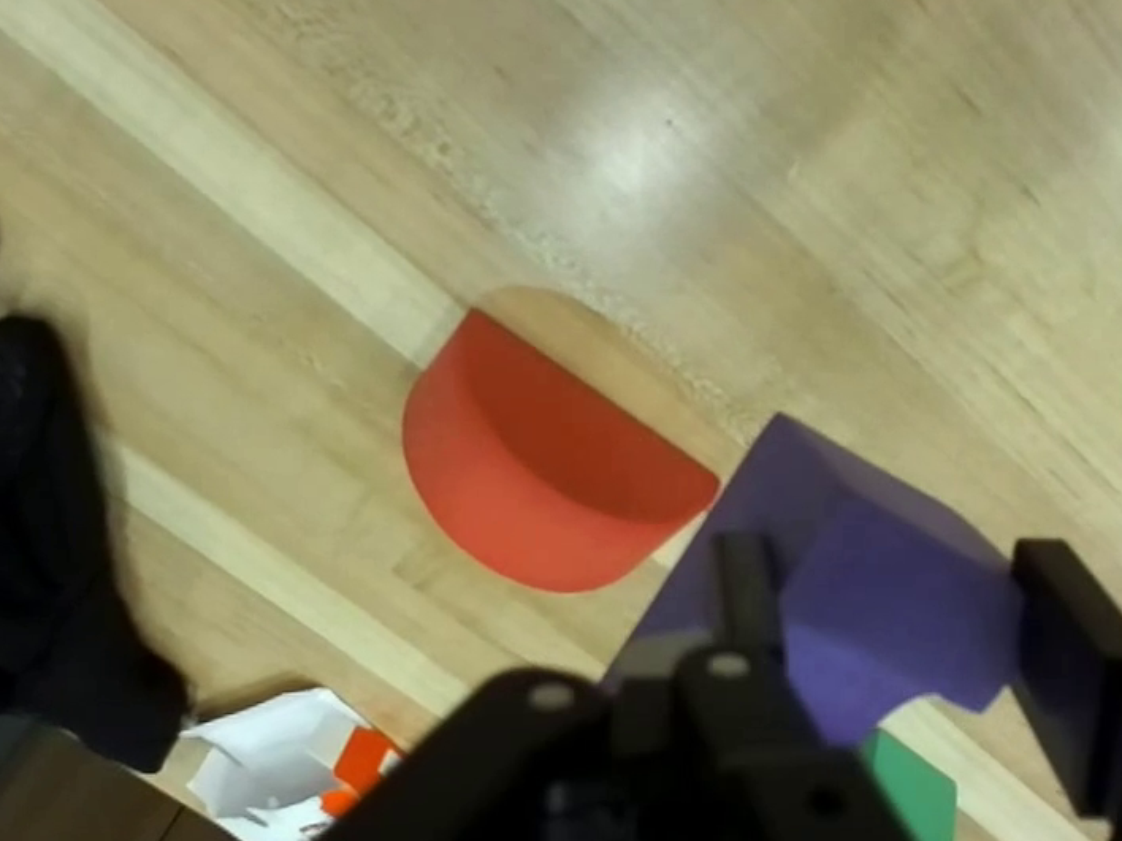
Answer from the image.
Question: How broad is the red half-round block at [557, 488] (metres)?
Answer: To fit around the red half-round block at [557, 488], the fingers should spread 0.052 metres.

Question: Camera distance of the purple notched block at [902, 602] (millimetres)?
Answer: Measured from the camera, the purple notched block at [902, 602] is 161 millimetres away.

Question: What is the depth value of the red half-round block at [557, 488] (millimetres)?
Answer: Measured from the camera, the red half-round block at [557, 488] is 274 millimetres away.

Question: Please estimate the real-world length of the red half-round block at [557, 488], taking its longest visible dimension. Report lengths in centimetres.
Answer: Physically, the red half-round block at [557, 488] is about 7.3 centimetres in length.

